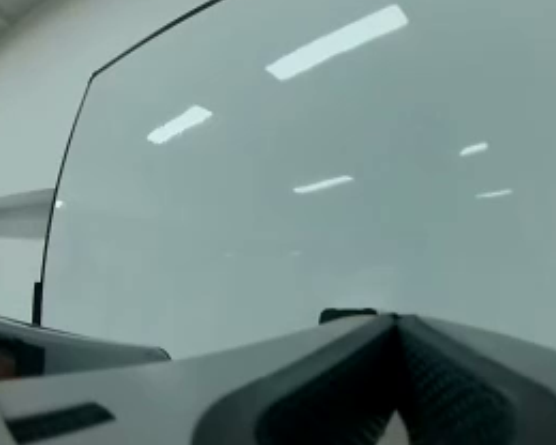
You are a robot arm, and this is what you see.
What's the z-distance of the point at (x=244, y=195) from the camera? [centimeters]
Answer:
41.5 cm.
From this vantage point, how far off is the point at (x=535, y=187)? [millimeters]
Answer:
217 mm.
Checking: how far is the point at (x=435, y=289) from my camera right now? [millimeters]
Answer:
261 mm.
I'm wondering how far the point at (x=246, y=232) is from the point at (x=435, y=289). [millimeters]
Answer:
225 mm.
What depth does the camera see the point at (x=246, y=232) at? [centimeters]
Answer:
40.1 cm.
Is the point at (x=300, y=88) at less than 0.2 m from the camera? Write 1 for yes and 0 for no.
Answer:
0
